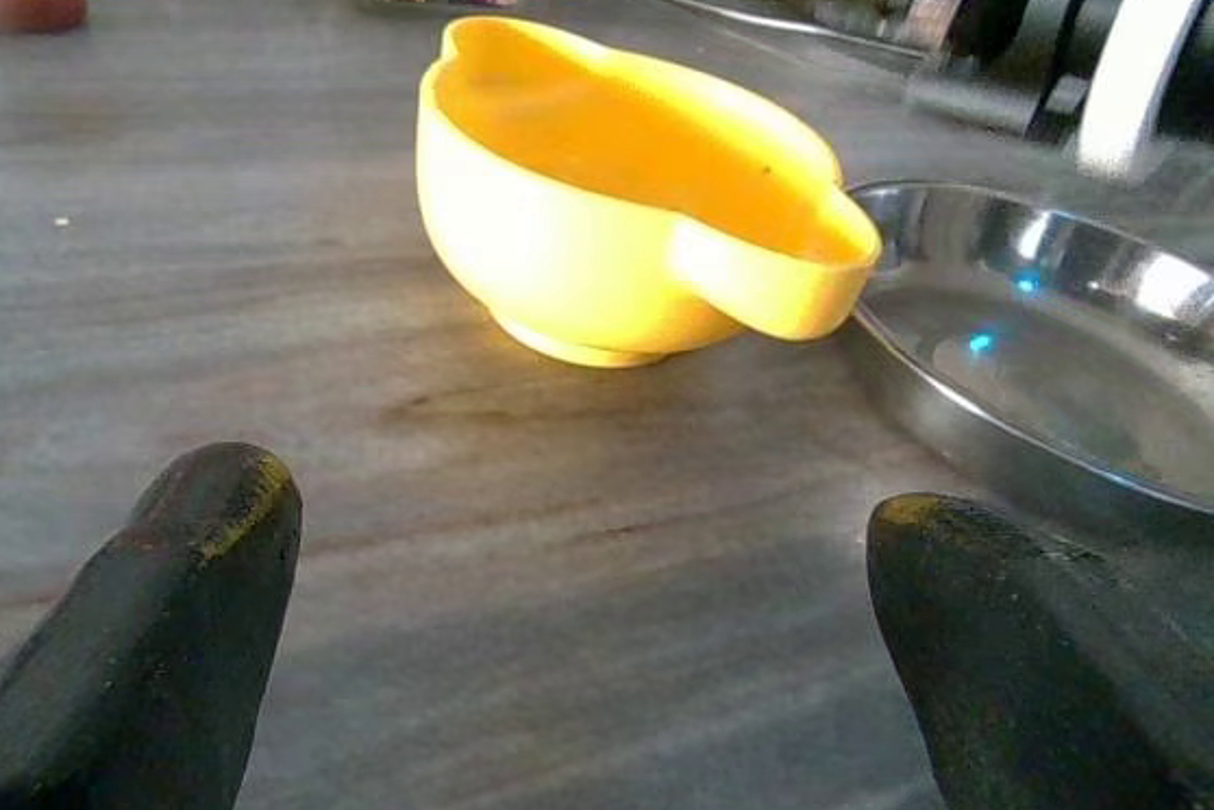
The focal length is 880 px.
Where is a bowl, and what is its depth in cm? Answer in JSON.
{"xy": [627, 203], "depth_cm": 17.4}
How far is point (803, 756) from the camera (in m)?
0.15
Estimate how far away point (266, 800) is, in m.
0.13
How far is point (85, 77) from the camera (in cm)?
30.8
